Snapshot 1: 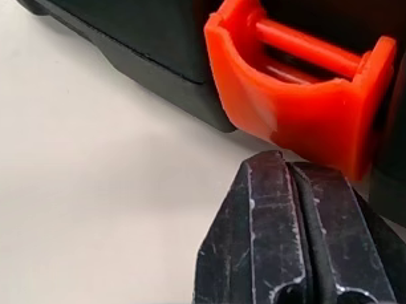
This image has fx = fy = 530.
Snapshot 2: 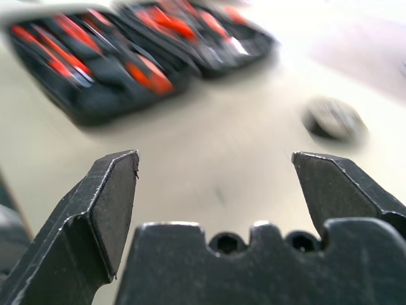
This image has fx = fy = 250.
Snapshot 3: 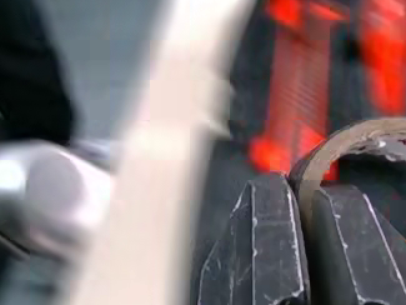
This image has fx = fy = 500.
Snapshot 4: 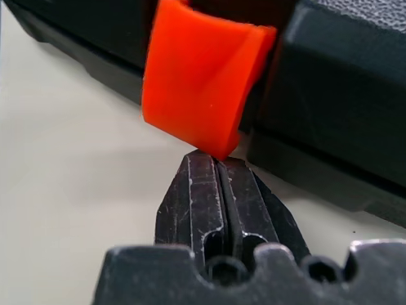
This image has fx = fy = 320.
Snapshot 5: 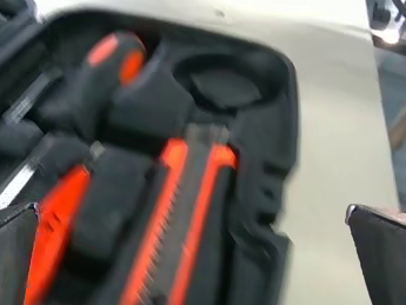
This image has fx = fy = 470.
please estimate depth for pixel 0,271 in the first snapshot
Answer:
Around 12.3 centimetres.
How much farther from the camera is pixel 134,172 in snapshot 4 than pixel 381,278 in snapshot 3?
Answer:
5.7 centimetres.
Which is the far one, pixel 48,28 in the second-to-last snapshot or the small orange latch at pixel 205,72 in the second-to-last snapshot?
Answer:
Pixel 48,28 in the second-to-last snapshot.
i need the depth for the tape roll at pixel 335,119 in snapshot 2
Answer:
Around 22.1 centimetres.
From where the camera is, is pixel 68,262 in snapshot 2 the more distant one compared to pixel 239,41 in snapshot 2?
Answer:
No.
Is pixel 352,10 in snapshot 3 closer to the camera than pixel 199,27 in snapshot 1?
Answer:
No.
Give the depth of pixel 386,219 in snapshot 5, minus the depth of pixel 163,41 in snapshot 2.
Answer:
-19.0 centimetres.
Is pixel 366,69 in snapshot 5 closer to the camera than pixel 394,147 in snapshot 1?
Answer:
No.
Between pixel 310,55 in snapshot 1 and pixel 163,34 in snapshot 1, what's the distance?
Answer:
Around 2.7 centimetres.
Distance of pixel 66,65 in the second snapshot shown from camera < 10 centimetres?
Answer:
No.
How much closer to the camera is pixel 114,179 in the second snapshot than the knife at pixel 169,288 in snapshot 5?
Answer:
6.4 centimetres.
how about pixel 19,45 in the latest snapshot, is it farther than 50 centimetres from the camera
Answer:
No.
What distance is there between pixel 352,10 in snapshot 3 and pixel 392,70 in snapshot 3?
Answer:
Around 4.9 centimetres.
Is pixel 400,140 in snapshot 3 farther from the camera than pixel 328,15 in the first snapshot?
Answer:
Yes.
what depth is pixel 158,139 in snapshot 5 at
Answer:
Around 20.7 centimetres.
